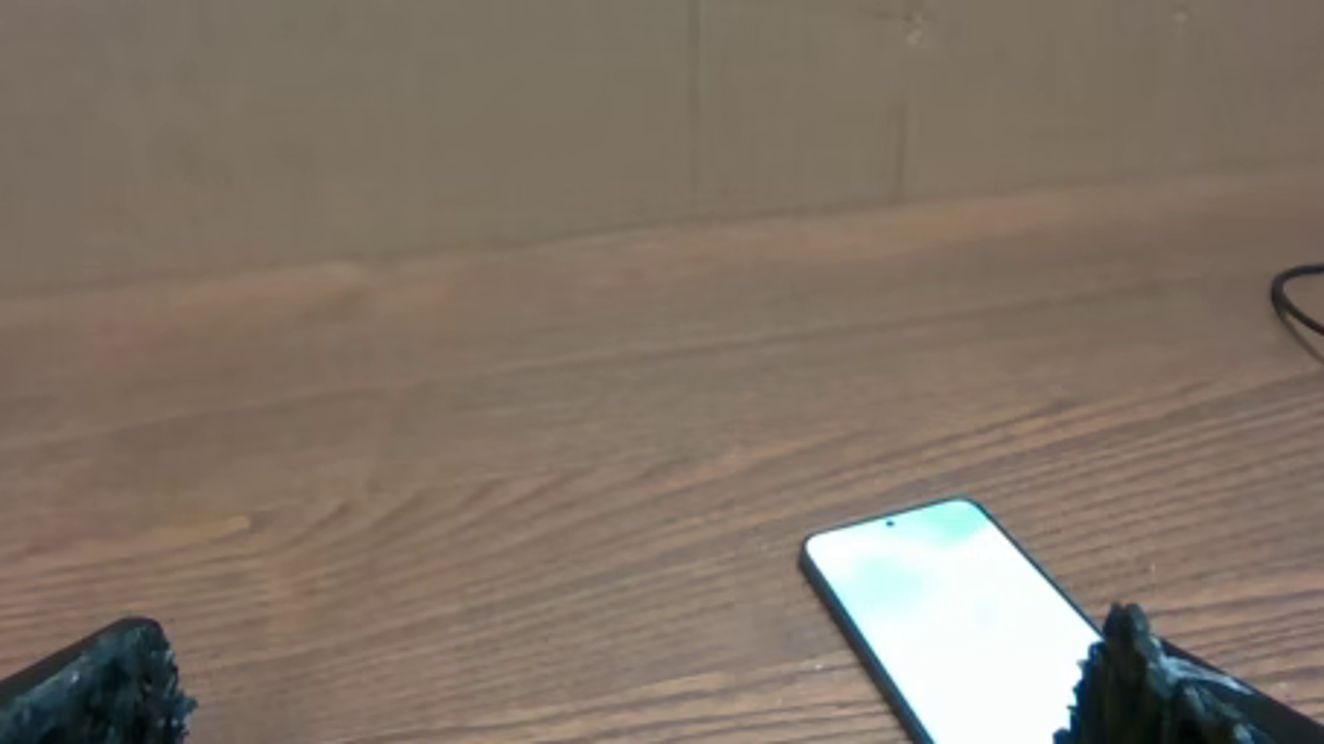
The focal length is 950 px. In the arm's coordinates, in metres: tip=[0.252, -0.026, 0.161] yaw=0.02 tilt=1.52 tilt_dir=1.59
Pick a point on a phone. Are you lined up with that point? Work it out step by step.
Phone: pixel (969, 631)
Going straight down, the gripper lands: below the image
Error right in the image ~ 0.105 m
Error up in the image ~ 0.160 m
Image right, in the arm's axes = (cos(yaw), sin(yaw)) = (cos(0.02), sin(0.02)) = (1.000, 0.020)
Image up, in the arm's axes = (-sin(yaw), cos(yaw)) = (-0.020, 1.000)
Move = error right * image right + error up * image up = 0.105 * (1.000, 0.020) + 0.160 * (-0.020, 1.000) = (0.102, 0.162) m
Target = tip + move = (0.252, -0.026) + (0.102, 0.162) = (0.354, 0.136) m
Length of the move = sqrt(0.102**2 + 0.162**2) = 0.191 m
Lined up (within 0.02 m)? 0.191 >= 0.02, so no
